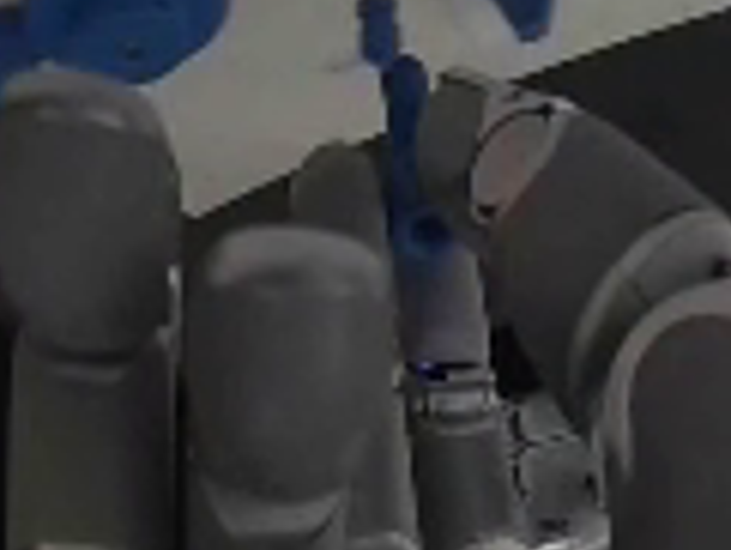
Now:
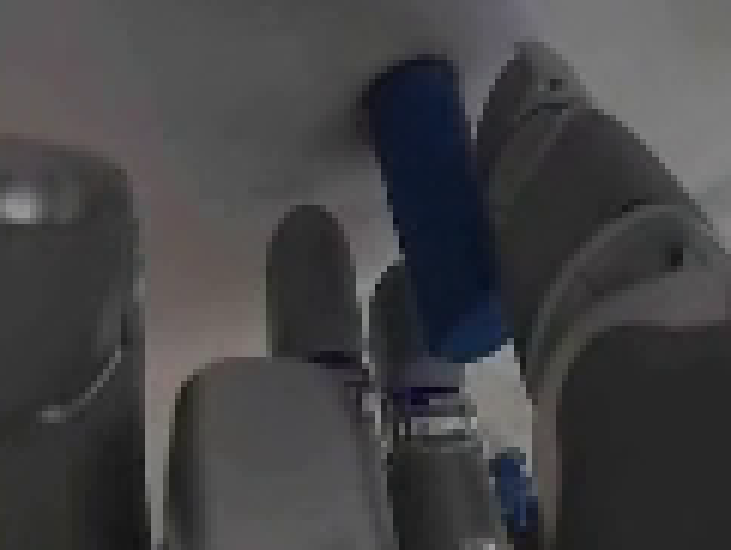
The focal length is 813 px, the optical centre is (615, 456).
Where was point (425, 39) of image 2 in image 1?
out of view
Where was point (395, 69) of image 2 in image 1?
out of view
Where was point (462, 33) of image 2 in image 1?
out of view
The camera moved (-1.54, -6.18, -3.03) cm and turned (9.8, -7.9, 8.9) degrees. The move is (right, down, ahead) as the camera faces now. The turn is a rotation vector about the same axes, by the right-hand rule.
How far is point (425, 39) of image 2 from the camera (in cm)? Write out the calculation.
In image 1: out of view, so can't triangulate
Depth by eye ≈ 11.5 cm
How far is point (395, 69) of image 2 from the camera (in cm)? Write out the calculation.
In image 1: out of view, so can't triangulate
Depth by eye ≈ 11.6 cm
